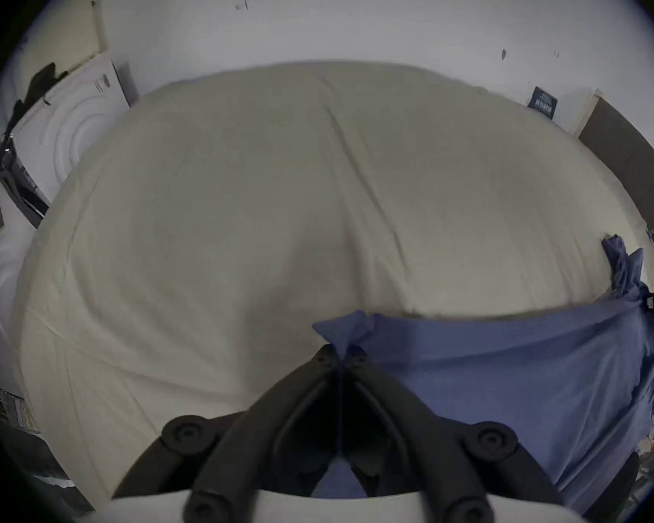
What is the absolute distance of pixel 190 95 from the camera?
0.40m

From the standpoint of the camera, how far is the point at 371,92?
0.32 m

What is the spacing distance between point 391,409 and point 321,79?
1.784 ft

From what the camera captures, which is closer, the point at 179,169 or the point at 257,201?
the point at 257,201

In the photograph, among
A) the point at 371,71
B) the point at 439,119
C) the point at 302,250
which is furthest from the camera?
the point at 371,71

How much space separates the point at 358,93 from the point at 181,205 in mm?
347

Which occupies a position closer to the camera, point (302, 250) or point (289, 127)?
point (302, 250)

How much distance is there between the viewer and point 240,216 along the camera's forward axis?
0.18 m

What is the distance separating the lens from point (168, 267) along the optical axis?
0.519 feet

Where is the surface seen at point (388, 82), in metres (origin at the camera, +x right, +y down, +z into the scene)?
(0.132, -0.407, 0.371)

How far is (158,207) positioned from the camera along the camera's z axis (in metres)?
0.19

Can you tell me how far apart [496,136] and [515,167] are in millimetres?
100

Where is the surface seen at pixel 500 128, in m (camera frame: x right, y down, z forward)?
(0.353, -0.276, 0.293)

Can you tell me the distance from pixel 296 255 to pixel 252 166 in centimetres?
12.3

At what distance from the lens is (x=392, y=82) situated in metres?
0.38

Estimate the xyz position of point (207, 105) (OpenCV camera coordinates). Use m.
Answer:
(-0.250, -0.313, 0.327)

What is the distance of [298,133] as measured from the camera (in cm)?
23.8

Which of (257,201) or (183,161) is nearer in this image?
(257,201)

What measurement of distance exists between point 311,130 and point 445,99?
1.146 ft

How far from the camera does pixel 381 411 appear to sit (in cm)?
6.2

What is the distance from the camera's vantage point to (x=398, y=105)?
0.954 feet

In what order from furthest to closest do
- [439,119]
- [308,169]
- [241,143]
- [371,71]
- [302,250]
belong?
[371,71], [439,119], [241,143], [308,169], [302,250]

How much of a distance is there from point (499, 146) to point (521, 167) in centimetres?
5.1
